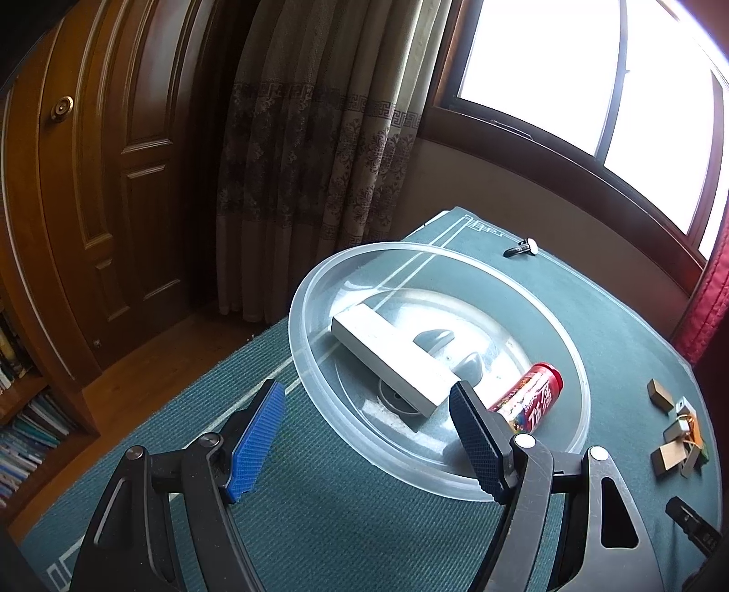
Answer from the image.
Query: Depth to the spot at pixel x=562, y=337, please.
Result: The spot at pixel x=562, y=337 sits about 195 mm away.
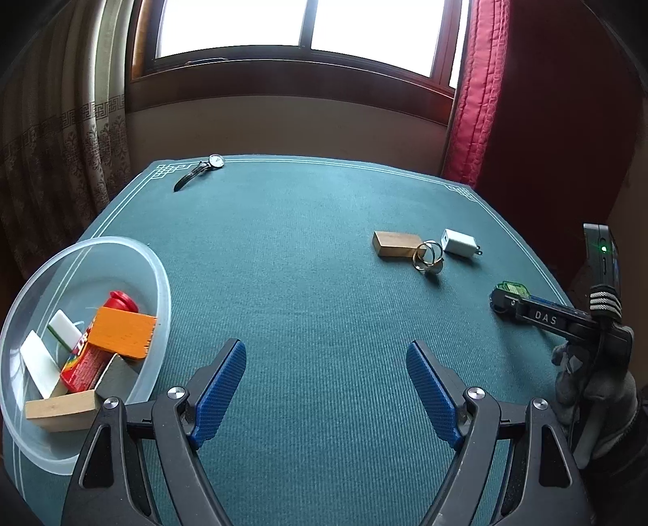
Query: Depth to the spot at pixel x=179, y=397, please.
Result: The spot at pixel x=179, y=397 sits about 67 mm away.
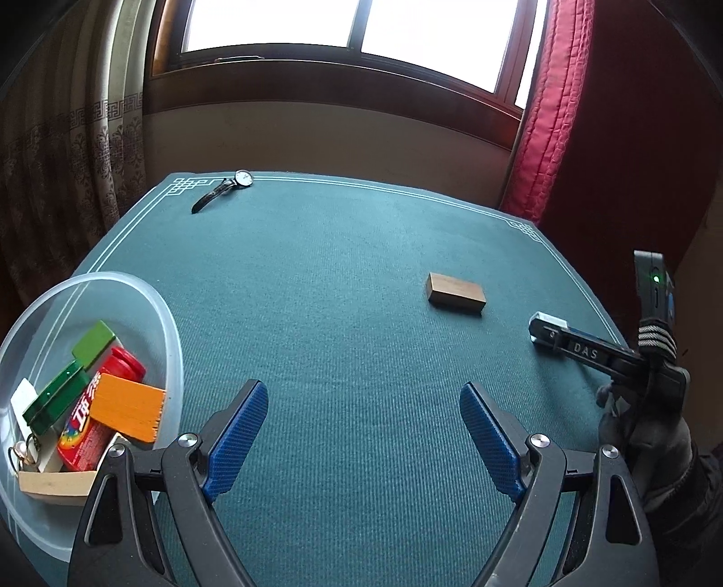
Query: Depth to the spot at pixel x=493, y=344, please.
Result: The spot at pixel x=493, y=344 sits about 232 mm away.
